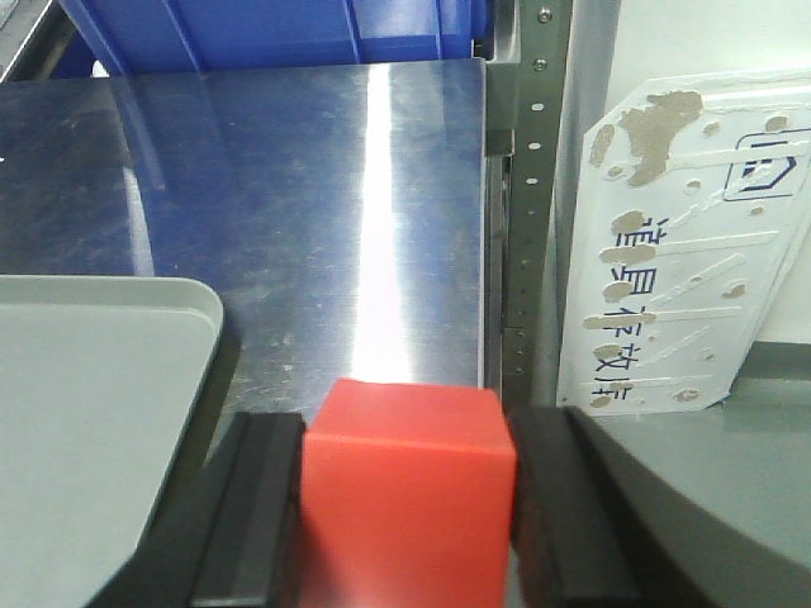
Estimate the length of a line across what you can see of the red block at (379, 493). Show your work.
Real span ≈ 3.3 cm
Edge pixels: (301, 493), (513, 495)
Span in pixels = √((513 − 301)² + (495 − 493)²) = 212 px
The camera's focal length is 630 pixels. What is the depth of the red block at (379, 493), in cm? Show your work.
Depth = focal length × real span / span in pixels = 630 × 3.3 / 212 = 9.8 cm
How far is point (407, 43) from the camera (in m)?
0.51
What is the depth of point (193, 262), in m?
0.37
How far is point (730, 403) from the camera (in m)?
1.14
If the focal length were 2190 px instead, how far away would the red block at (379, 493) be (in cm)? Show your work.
Depth = focal length × real span / span in pixels = 2190 × 3.3 / 212 = 34.1 cm
